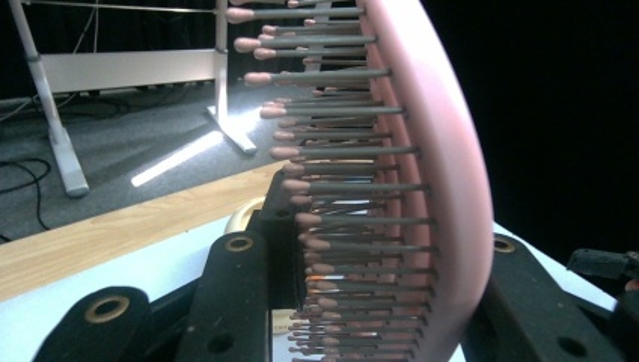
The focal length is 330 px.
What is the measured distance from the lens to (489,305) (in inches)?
2.43

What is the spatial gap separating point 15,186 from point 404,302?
1634 mm

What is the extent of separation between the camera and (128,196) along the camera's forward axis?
4.237 ft

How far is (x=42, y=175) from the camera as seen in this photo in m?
1.287

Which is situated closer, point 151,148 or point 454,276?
point 454,276

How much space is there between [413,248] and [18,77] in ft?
6.860

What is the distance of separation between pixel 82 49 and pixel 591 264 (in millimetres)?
1953

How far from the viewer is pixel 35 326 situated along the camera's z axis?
279mm

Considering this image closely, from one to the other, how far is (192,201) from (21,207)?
3.664 feet

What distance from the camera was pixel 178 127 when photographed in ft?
5.769

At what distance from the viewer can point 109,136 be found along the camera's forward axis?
1.580 m

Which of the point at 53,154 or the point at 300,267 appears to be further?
the point at 53,154

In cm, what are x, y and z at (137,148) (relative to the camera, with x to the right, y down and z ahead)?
(-86.2, -15.5, 154.4)

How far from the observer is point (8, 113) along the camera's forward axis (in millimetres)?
1529

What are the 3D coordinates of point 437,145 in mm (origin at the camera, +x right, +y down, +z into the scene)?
(20, -6, 55)

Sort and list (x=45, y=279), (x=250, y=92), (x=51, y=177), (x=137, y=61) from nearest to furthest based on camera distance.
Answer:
(x=45, y=279), (x=51, y=177), (x=137, y=61), (x=250, y=92)

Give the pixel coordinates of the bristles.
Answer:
(354, 187)

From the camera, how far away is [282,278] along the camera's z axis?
0.271 ft
